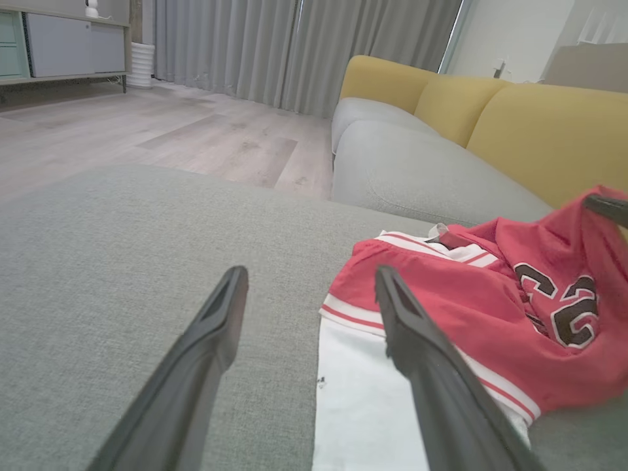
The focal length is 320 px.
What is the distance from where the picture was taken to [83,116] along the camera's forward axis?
1828mm

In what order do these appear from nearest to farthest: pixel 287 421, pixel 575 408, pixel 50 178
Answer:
1. pixel 287 421
2. pixel 575 408
3. pixel 50 178

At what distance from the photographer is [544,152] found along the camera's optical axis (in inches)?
40.48

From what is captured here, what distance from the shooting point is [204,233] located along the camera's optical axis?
1.017 feet

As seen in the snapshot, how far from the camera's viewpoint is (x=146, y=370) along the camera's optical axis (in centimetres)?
18.0

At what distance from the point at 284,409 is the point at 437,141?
134.6cm

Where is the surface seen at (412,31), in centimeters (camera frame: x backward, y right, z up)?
(-327.7, 99.6, 206.3)

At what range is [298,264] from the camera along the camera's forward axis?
295 mm

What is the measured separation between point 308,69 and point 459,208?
3300mm

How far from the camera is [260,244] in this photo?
12.26 inches

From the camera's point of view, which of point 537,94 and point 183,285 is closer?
point 183,285

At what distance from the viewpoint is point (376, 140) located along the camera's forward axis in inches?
43.34

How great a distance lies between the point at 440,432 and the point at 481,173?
1.017 meters

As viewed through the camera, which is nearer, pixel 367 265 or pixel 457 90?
pixel 367 265

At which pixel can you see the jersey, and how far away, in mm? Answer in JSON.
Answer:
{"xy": [479, 307], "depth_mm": 225}

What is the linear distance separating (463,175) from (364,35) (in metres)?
3.110

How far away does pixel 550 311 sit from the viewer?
0.778ft

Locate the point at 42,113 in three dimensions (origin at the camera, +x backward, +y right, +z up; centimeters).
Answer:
(-171.6, -150.2, 67.8)
